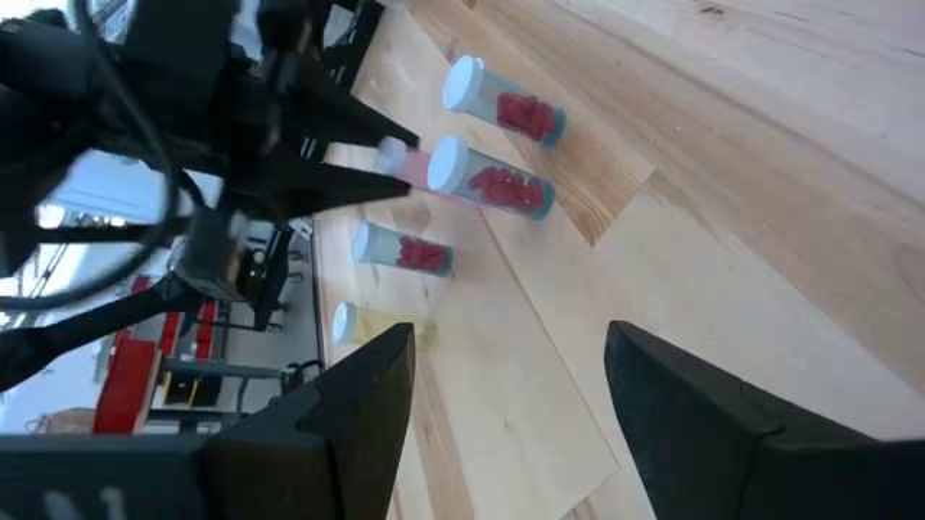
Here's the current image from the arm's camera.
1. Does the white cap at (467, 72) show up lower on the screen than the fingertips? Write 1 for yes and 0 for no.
0
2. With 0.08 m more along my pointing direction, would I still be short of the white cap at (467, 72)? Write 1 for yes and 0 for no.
1
